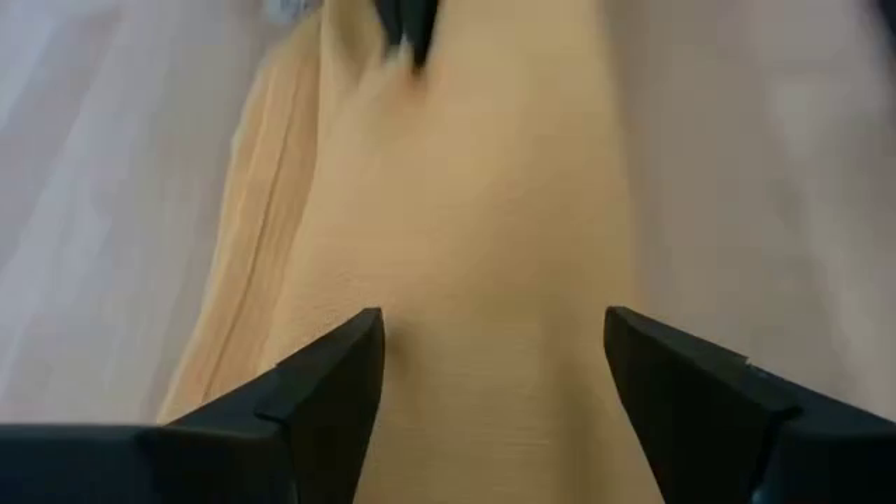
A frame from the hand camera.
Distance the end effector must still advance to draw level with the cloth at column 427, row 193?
0.061 meters.

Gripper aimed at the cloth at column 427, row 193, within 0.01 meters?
No.

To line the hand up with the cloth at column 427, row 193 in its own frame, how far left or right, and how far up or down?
Left: 0.019 meters, then up: 0.022 meters.

